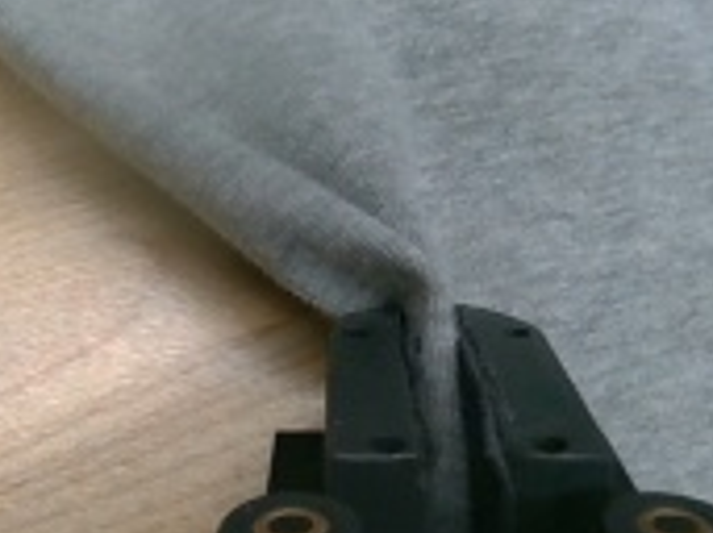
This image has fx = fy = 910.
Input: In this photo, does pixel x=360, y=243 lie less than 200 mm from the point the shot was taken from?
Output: yes
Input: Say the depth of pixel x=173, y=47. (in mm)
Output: about 106 mm
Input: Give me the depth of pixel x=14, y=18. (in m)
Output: about 0.099 m
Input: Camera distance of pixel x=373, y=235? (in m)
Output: about 0.097 m
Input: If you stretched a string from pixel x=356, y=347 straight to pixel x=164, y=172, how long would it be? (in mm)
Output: about 28 mm
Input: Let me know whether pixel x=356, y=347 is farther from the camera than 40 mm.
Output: yes
